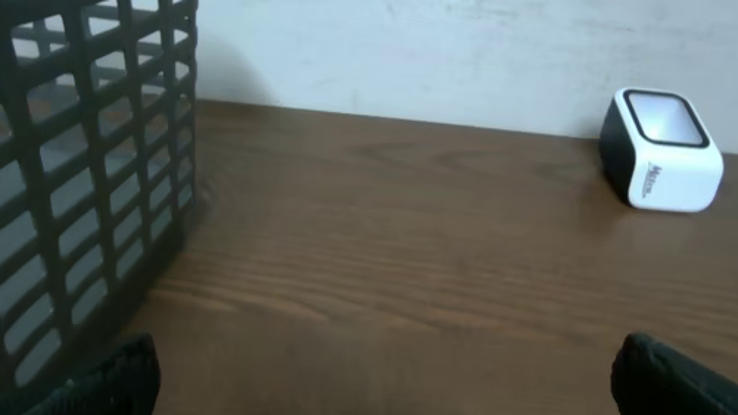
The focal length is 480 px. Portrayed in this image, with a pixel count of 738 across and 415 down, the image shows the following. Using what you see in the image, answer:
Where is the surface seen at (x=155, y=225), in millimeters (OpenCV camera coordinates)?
(-141, 12, 321)

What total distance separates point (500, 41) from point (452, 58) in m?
0.057

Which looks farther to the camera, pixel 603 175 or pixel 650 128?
pixel 603 175

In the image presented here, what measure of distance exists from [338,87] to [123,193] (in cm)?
37.6

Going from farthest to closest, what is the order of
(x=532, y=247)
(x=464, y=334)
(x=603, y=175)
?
1. (x=603, y=175)
2. (x=532, y=247)
3. (x=464, y=334)

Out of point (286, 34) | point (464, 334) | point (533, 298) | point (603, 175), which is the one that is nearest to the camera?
point (464, 334)

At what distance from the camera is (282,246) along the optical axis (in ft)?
1.276

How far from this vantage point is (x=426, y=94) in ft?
1.937

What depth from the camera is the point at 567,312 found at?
34.8cm

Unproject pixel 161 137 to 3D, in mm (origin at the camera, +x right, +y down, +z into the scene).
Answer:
(-125, -42, 290)

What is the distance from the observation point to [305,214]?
428 millimetres

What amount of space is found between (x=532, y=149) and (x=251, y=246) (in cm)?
35.9

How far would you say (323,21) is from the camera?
0.552 m

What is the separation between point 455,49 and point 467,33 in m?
0.023

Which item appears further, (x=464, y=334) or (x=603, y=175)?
(x=603, y=175)

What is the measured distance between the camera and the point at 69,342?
0.252m

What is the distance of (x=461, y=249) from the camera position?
40.2 centimetres

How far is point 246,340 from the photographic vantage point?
0.311 meters

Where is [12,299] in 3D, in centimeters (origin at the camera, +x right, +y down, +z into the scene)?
(-14.6, 3.8, 20.0)

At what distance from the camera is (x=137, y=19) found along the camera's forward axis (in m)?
0.240

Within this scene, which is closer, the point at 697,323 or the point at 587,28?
the point at 697,323

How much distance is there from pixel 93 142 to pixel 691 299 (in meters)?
0.421

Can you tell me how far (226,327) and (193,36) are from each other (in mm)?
188
